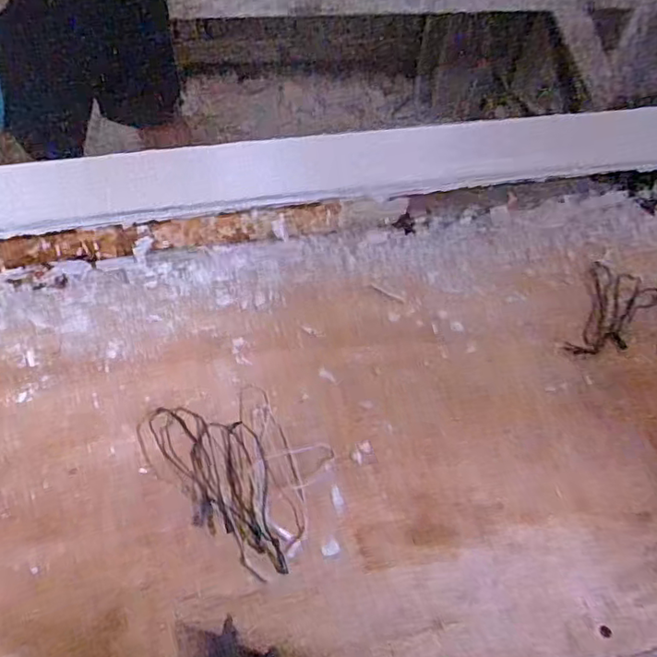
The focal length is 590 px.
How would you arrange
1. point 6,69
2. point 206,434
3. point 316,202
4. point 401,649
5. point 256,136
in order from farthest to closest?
1. point 256,136
2. point 6,69
3. point 316,202
4. point 206,434
5. point 401,649

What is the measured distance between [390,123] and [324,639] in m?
2.381

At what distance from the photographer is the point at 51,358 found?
1.740 ft

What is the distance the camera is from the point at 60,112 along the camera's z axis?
1.118m

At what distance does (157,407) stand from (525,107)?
1991 mm

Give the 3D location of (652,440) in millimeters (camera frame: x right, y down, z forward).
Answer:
(279, 95, 569)

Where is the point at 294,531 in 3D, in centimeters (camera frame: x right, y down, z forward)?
(-2.9, 15.2, 46.2)

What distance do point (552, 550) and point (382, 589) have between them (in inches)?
5.32

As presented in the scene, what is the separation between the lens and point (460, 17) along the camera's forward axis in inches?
82.13

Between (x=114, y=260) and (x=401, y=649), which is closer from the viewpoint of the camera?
(x=401, y=649)

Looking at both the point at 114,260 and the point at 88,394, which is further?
the point at 114,260

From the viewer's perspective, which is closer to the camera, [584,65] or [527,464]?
[527,464]

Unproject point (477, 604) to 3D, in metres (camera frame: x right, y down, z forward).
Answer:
(0.101, 0.193, 0.451)

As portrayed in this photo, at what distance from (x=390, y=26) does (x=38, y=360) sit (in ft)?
7.093

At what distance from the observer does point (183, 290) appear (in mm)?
608

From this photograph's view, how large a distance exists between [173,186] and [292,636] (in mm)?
458

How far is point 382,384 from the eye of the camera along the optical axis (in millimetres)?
568

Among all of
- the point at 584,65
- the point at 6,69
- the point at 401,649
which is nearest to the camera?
the point at 401,649

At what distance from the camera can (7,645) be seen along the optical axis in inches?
14.91

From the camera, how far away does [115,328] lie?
1.846 ft

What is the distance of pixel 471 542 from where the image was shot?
0.482 metres

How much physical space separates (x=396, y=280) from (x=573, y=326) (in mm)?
183

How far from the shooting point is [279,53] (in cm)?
224.9
